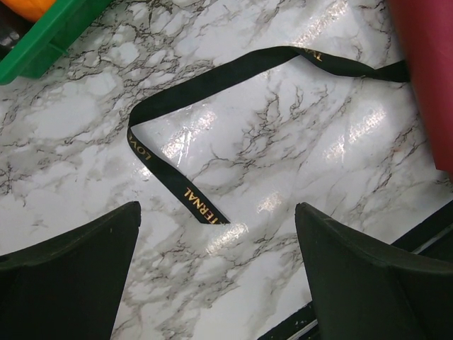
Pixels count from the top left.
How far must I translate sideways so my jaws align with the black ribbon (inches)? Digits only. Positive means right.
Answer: +0.7
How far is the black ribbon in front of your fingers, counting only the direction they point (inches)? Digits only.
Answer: 7.8
